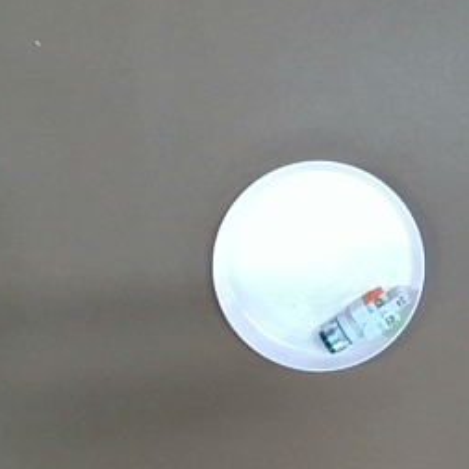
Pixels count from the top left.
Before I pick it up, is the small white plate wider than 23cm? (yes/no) No.
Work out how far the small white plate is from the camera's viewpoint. 63.2cm.
